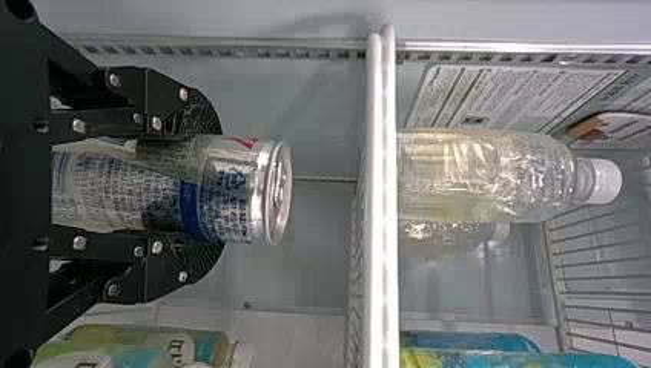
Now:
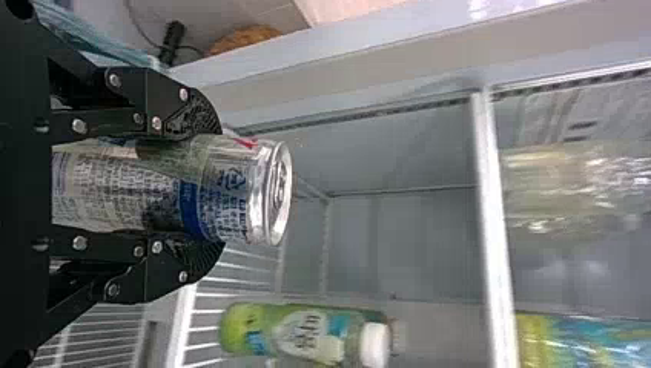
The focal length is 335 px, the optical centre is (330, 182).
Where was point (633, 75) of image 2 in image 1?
[542, 61]
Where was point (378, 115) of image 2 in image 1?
[244, 56]
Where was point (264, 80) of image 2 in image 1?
out of view
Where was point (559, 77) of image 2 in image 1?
[473, 44]
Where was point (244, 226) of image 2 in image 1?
moved
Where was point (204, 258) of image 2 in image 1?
on the gripper
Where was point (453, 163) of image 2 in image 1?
[333, 148]
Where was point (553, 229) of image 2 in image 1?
[430, 235]
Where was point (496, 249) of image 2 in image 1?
[384, 264]
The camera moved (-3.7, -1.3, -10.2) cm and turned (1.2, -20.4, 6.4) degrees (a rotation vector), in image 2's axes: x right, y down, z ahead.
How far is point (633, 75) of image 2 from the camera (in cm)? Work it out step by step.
Match in image 1: (542, 61)
Lens distortion: small
Corrected for the turn = (542, 61) rotated by (-1.2, 20.4, -6.4) degrees = (742, -14)
Parallax in x = 742 - 633 = 109 px
Pixels from centre = 742 - 330 = 412 px
Depth = (focal length * move right - pixels from centre * move ahead) / parallax = (335 * (-3.7) - 412 * (-10.2)) / 109 = (-1239.5 - (-4202.4)) / 109 = 2962.9 / 109 = 27.2 cm
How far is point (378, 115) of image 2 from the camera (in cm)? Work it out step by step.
Match in image 1: (244, 56)
Lens distortion: small
Corrected for the turn = (244, 56) rotated by (-1.2, 20.4, -6.4) degrees = (353, 71)
Parallax in y = 71 - 115 = -44 px
Pixels from centre = 71 - 182 = -111 px
Depth = (focal length * move down - pixels from centre * move ahead) / parallax = (335 * (-1.3) - (-111) * (-10.2)) / (-44) = (-435.5 - 1132.2) / (-44) = -1567.7 / (-44) = 35.6 cm
